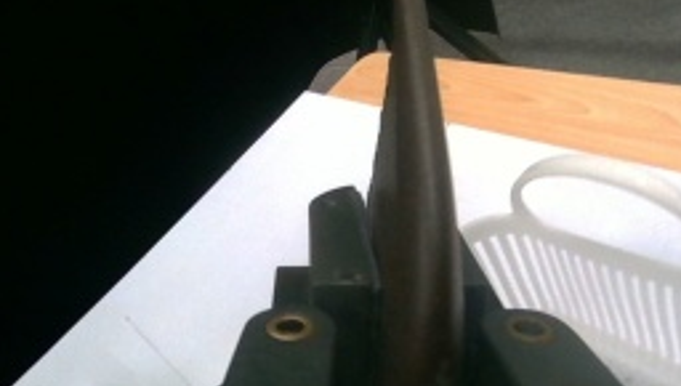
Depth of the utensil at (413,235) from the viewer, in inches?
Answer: around 3in
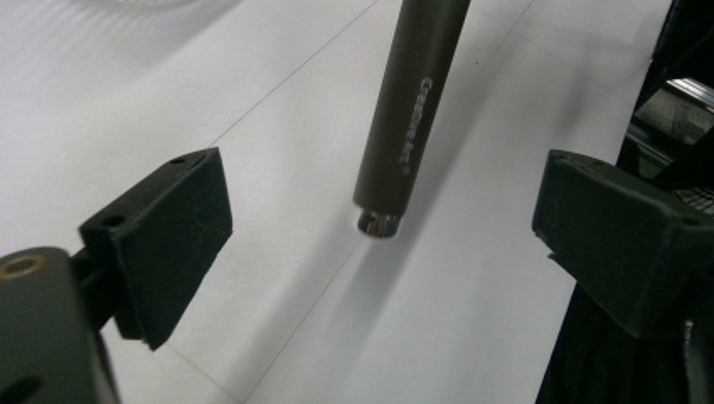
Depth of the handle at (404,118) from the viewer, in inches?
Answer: around 4in
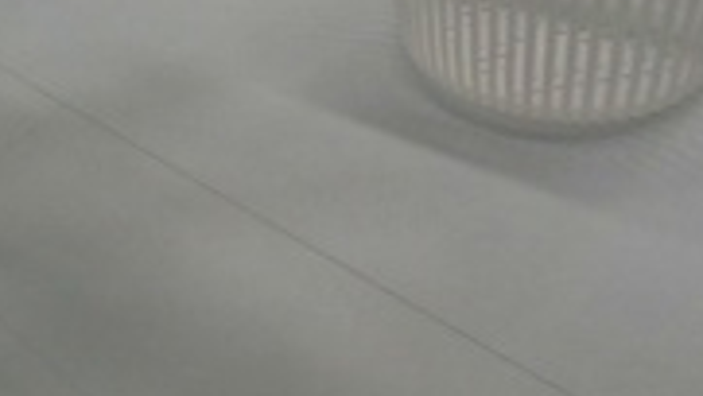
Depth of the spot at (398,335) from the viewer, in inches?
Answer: around 11in
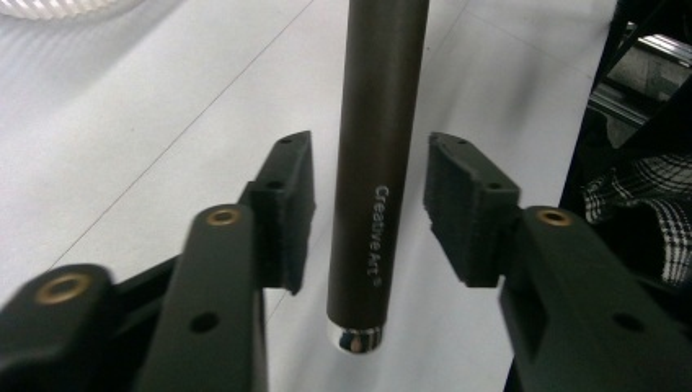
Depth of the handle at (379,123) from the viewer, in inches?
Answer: around 3in
